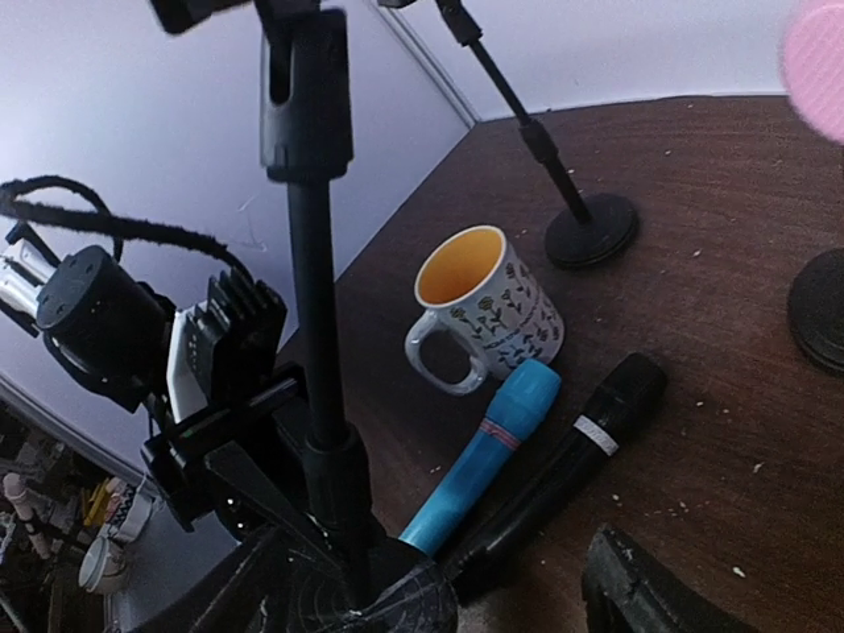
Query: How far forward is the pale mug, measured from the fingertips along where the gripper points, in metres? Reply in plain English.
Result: Around 0.242 m to go.
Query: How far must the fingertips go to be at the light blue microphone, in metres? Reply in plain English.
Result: Something like 0.254 m.
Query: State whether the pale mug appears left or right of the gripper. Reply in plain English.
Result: Right, I think.
